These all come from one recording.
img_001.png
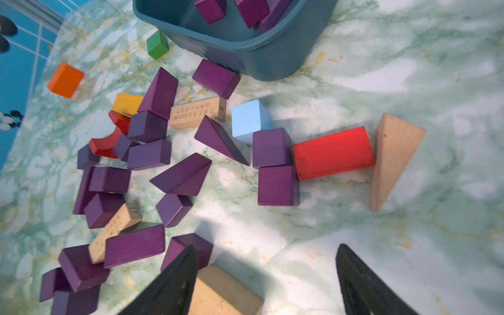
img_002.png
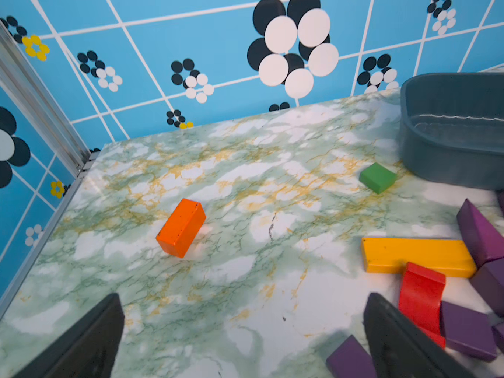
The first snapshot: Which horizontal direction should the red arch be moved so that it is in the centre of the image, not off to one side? Right
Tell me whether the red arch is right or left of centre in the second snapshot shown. Right
